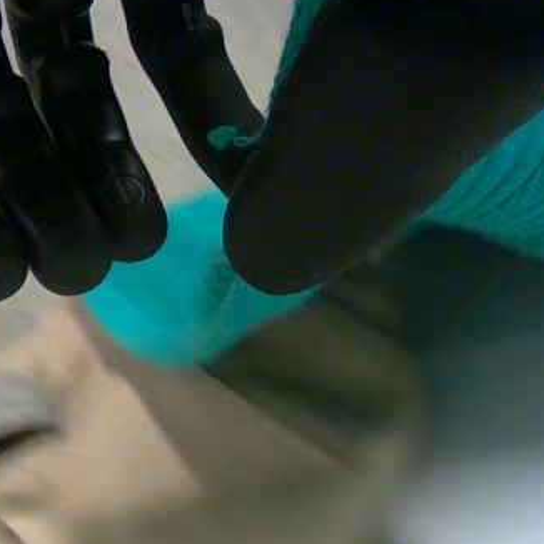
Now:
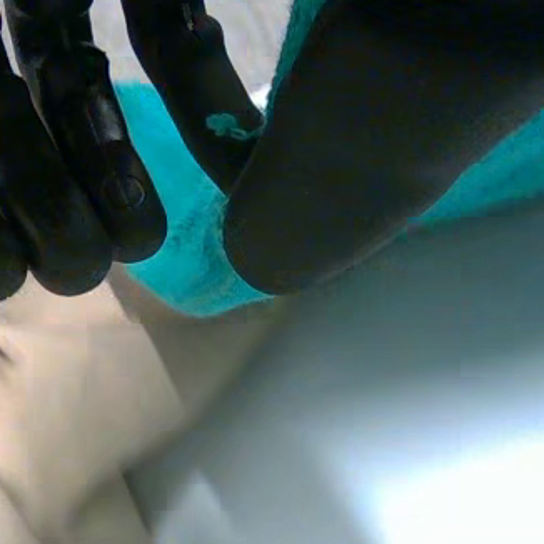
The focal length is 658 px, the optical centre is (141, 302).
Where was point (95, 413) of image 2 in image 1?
out of view
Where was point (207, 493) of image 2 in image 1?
out of view
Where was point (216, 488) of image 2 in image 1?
out of view
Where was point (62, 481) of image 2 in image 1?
out of view
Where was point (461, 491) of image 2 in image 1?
out of view
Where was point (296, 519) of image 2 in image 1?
out of view
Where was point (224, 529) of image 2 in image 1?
out of view
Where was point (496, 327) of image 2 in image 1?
out of view
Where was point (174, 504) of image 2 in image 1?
out of view
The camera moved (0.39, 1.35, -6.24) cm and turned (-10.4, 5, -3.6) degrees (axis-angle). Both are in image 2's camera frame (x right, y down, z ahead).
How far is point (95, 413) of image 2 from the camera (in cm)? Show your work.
Same point in image 1: out of view, so can't triangulate
Estimated depth ≈ 22.4 cm
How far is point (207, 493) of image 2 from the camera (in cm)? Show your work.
Same point in image 1: out of view, so can't triangulate
Estimated depth ≈ 24.3 cm
